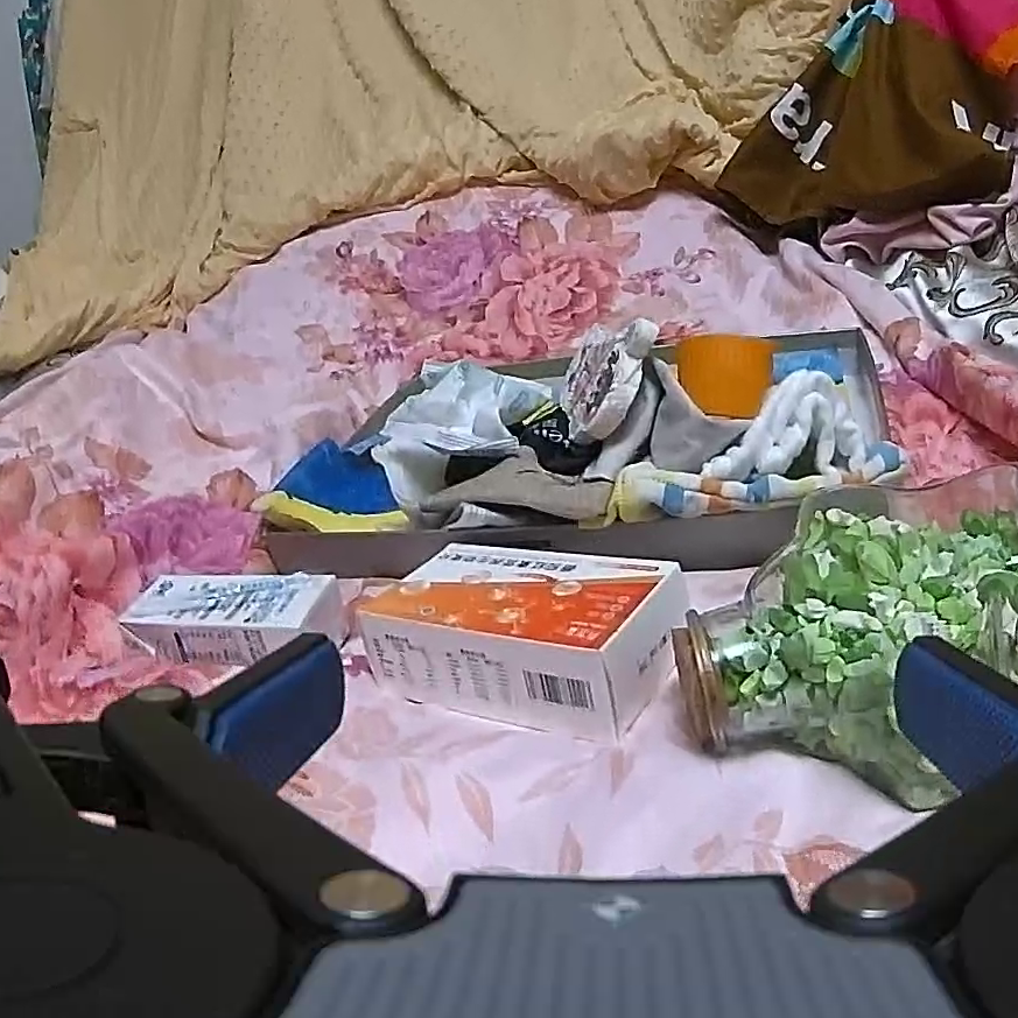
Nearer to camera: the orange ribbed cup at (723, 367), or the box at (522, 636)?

the box

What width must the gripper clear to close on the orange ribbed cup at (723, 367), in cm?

~4.6 centimeters

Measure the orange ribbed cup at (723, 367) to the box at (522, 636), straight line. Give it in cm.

~16.3 centimeters

